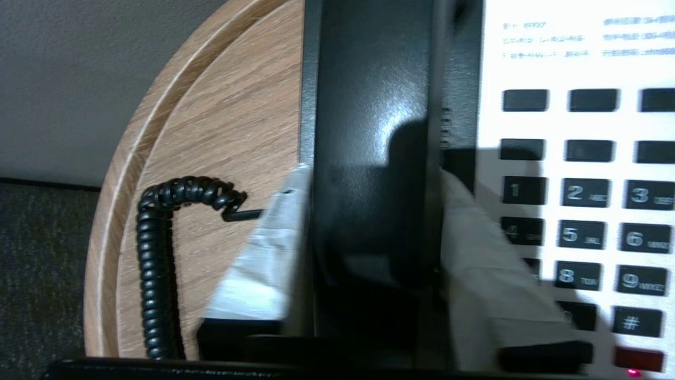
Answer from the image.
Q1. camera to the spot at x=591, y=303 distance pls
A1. 4.8 inches

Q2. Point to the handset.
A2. x=375, y=116

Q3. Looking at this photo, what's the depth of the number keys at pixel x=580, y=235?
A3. 4.8 inches

